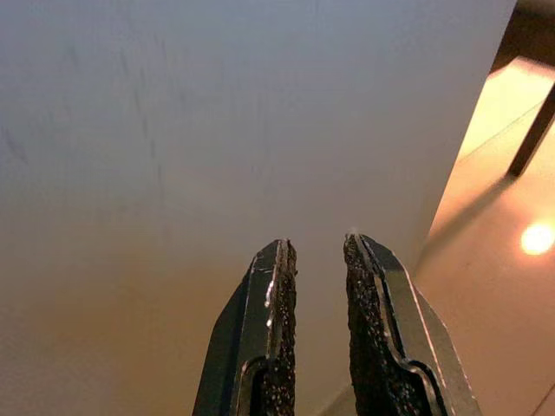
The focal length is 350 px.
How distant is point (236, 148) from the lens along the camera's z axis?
6.77 inches

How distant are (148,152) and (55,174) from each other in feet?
0.11

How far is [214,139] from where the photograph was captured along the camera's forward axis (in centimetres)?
16.1

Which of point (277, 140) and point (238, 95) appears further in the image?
point (277, 140)

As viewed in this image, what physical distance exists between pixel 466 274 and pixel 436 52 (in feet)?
2.68

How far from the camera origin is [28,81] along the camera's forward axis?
107 mm

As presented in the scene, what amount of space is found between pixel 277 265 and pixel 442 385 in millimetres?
44

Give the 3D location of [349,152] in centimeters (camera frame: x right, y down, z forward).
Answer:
(4.7, -3.7, 23.6)

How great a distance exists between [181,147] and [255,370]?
4.35 inches

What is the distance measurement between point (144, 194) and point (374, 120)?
0.519 ft

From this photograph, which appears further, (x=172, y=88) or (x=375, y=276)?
(x=172, y=88)

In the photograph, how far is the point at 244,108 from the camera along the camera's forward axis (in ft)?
0.53

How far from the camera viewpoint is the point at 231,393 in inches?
2.41

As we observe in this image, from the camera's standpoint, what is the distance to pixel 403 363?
6.4cm

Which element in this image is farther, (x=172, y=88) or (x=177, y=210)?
(x=177, y=210)

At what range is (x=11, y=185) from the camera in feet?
0.39

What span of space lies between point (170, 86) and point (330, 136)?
0.11m

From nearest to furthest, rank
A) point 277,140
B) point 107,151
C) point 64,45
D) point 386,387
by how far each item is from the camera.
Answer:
point 386,387
point 64,45
point 107,151
point 277,140

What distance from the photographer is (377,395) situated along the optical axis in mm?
68

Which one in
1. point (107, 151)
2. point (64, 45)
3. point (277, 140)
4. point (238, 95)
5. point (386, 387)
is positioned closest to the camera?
point (386, 387)

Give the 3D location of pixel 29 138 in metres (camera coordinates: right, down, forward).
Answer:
(-0.083, -0.023, 0.115)

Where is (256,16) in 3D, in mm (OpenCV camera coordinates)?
(-10, -78, 143)

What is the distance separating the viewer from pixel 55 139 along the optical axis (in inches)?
4.72
